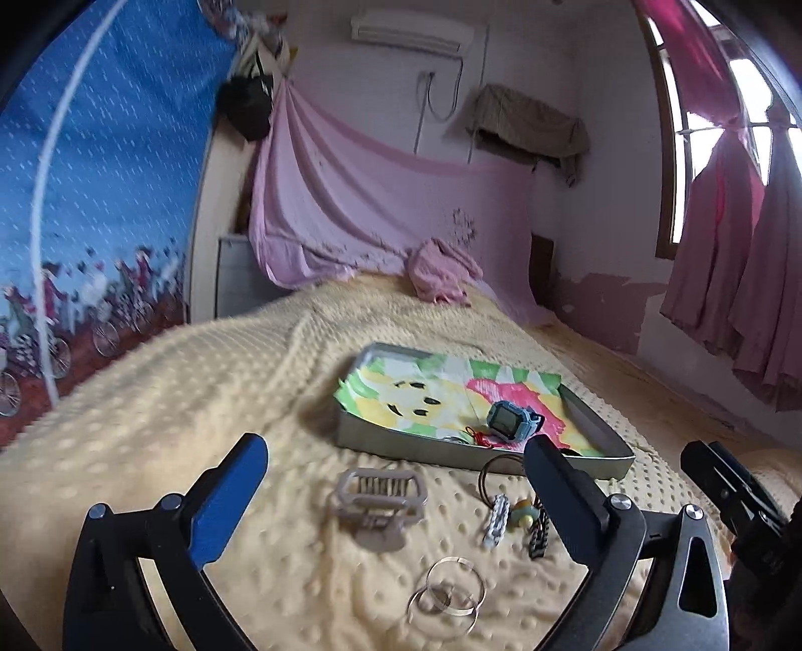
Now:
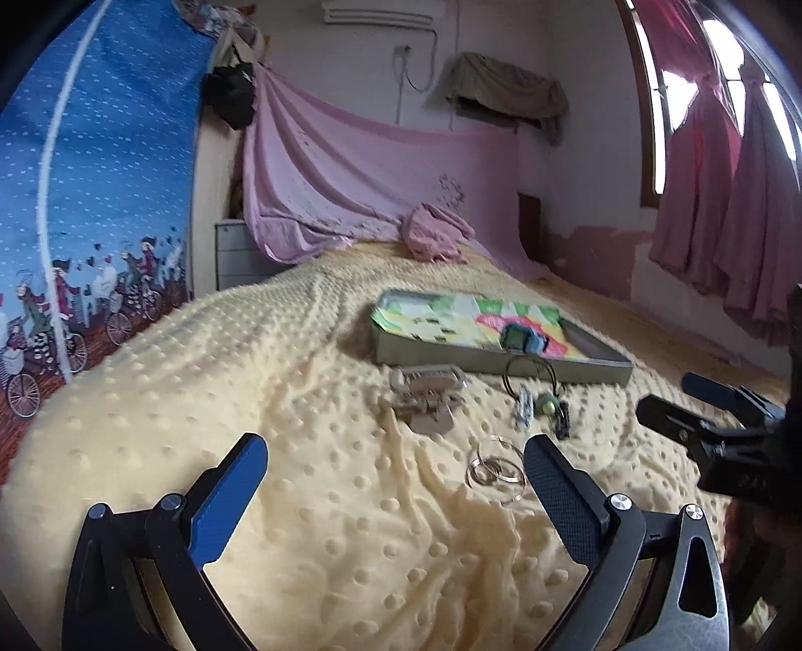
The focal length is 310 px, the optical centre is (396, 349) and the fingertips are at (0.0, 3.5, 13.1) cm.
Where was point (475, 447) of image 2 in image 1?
[426, 570]
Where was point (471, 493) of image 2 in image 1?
[405, 633]
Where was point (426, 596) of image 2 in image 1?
out of view
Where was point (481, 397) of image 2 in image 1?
[448, 505]
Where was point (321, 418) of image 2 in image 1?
[252, 524]
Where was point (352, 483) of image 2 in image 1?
[272, 607]
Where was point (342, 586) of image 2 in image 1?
out of view
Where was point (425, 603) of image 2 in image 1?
out of view
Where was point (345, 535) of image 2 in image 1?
out of view
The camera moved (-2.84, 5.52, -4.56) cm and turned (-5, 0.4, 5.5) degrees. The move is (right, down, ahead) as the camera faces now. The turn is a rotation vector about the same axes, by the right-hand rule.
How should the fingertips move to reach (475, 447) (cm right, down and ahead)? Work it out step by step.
In image 1: (426, 570)
Lens distortion: too large to triangulate
Depth by eye ≈ 22.5 cm
Right of the camera ≈ 6.1 cm
Down from the camera ≈ 7.6 cm
From the fingertips = (right, down, depth) − fingertips = (6.1, 7.6, 22.5) − (0.0, 3.5, 13.1) = (6.1, 4.1, 9.4) cm
If I closed now, would that point be between the fingertips? no
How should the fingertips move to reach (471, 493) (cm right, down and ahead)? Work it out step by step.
In image 1: (405, 633)
Lens distortion: too large to triangulate
Depth by eye ≈ 18.6 cm
Right of the camera ≈ 5.0 cm
Down from the camera ≈ 9.6 cm
From the fingertips = (right, down, depth) − fingertips = (5.0, 9.6, 18.6) − (0.0, 3.5, 13.1) = (5.0, 6.1, 5.5) cm
If I closed now, would that point be between the fingertips? no
